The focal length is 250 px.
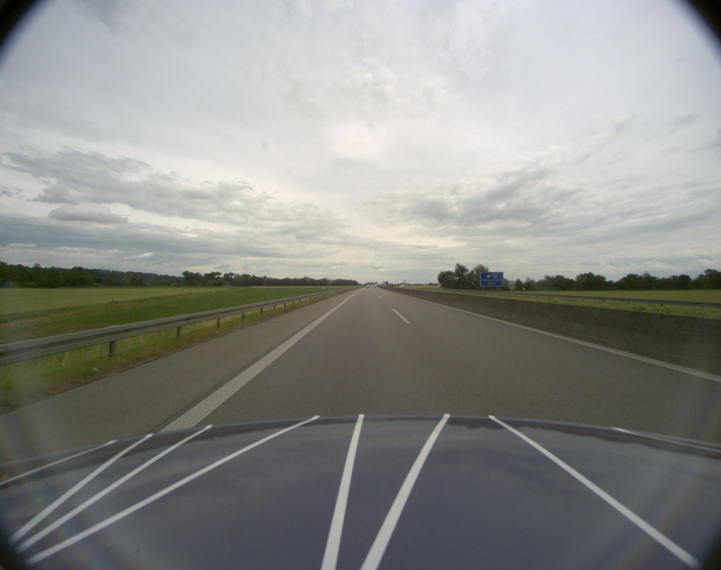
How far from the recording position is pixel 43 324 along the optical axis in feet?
69.0

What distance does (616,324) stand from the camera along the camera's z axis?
5.79 metres

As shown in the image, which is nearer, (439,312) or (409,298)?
(439,312)

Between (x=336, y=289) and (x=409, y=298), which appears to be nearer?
(x=409, y=298)

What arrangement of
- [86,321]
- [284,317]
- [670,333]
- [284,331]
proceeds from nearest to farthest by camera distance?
[670,333], [284,331], [284,317], [86,321]

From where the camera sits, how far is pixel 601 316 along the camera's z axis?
20.3ft

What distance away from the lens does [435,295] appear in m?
21.0

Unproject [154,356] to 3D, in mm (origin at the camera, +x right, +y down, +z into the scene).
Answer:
(-5033, 1662, 6141)

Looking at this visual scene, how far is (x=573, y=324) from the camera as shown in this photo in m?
7.03

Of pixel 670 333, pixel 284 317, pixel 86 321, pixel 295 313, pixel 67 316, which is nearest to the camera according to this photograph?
pixel 670 333

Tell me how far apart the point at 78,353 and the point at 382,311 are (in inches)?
485

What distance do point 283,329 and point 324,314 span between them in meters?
4.60

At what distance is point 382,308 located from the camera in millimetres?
16922

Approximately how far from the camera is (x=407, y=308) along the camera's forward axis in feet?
53.8

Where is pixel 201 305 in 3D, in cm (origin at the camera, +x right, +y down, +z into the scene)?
(-2637, 294, 4160)

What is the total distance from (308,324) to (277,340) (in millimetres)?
3038

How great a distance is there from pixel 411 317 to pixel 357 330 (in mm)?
3873

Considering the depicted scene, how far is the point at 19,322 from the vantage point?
2141 cm

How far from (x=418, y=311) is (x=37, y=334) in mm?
25289

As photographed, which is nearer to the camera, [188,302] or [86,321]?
[86,321]

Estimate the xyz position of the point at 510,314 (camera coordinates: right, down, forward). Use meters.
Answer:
(5.89, 1.04, 10.02)

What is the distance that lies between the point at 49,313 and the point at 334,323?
34981 millimetres

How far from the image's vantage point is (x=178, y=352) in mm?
6413
